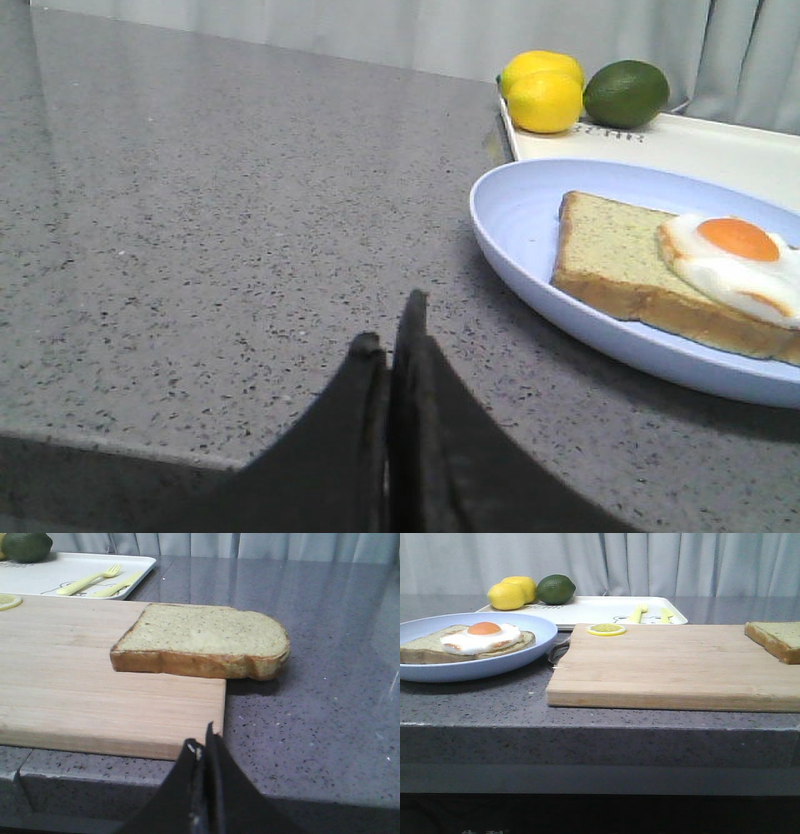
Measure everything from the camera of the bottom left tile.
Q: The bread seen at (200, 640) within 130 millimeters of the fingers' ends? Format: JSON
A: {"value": false}
